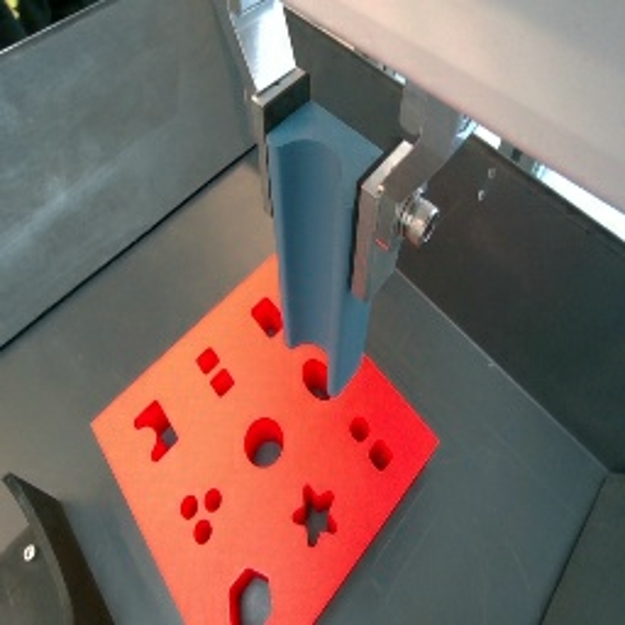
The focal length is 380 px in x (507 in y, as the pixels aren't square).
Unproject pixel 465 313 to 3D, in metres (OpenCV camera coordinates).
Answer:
(0.178, 0.001, 0.424)

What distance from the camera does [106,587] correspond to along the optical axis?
13.27 inches

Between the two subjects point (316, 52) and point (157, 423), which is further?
point (316, 52)

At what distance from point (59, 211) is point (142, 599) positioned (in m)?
0.345

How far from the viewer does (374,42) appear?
0.081 metres

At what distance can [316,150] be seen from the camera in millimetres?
125

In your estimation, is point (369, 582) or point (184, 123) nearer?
point (369, 582)

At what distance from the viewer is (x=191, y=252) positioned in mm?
492

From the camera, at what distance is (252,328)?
0.388 meters

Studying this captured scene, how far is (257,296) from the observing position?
0.404m

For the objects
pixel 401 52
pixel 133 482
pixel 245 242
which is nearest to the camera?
pixel 401 52

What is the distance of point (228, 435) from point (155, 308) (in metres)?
0.182

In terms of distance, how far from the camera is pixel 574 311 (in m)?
0.326

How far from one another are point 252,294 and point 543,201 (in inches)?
10.73

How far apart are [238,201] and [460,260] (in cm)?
29.7

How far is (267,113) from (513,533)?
1.202ft

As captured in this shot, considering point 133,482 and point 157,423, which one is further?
point 157,423

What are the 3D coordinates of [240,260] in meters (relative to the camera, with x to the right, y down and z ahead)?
(-0.083, -0.050, 0.486)

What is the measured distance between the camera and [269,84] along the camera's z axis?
4.91 inches

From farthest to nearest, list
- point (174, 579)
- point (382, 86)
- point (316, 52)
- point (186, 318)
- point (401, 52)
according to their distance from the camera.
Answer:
point (186, 318) > point (316, 52) > point (382, 86) > point (174, 579) > point (401, 52)

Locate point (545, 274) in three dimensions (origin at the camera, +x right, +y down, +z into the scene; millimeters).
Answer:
(211, -25, 332)

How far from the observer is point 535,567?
338mm
